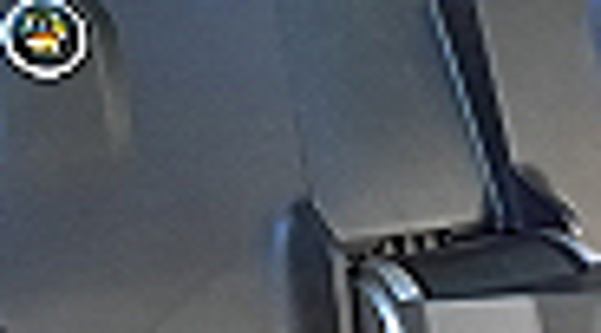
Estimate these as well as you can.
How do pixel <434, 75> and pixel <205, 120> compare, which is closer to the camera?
Pixel <205, 120>.

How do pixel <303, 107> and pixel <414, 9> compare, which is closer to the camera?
Pixel <303, 107>.

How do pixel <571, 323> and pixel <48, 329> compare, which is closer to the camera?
Pixel <571, 323>.

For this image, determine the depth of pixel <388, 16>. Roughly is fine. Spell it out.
Fifty-seven centimetres.

